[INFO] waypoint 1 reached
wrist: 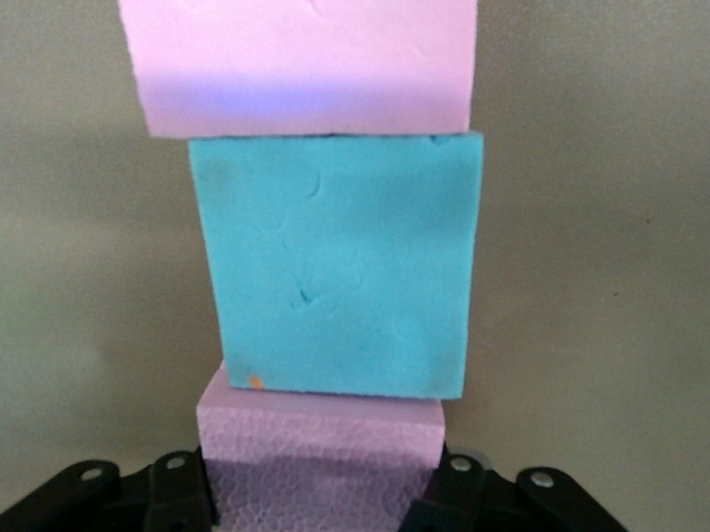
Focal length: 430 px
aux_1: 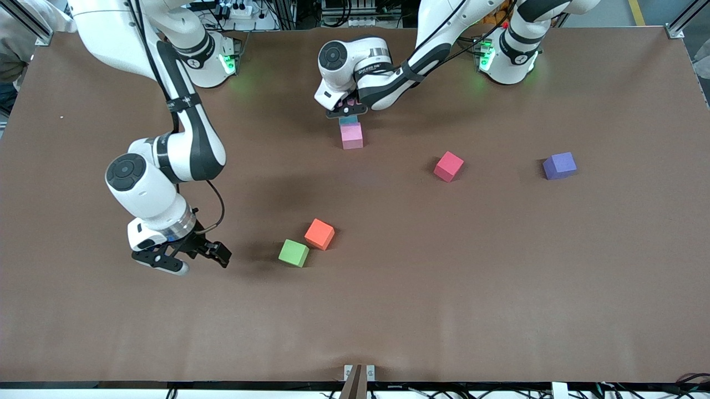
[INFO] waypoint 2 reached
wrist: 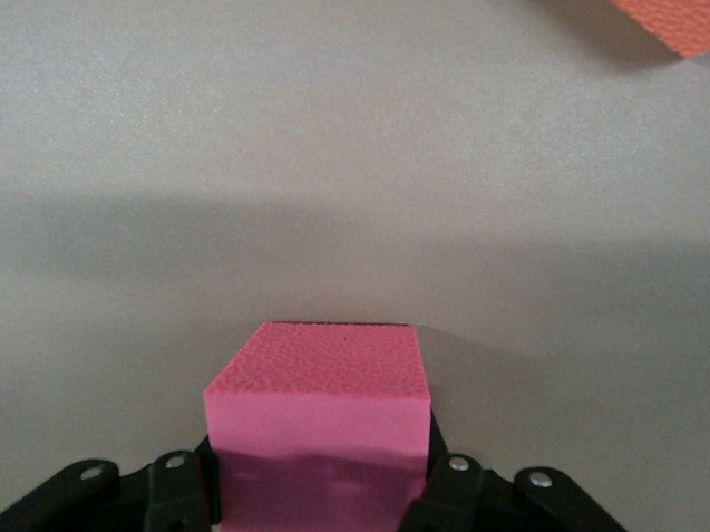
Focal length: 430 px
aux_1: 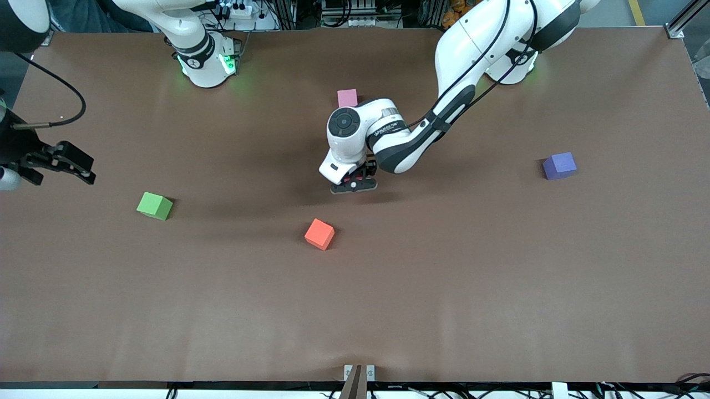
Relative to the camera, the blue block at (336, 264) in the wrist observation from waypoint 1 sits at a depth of 3 inches.
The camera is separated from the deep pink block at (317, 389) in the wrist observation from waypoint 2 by 4 inches.
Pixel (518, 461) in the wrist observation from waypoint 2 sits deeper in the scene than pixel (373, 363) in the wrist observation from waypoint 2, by 2 inches.
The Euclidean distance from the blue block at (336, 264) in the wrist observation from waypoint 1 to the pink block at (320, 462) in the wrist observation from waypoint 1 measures 2 inches.
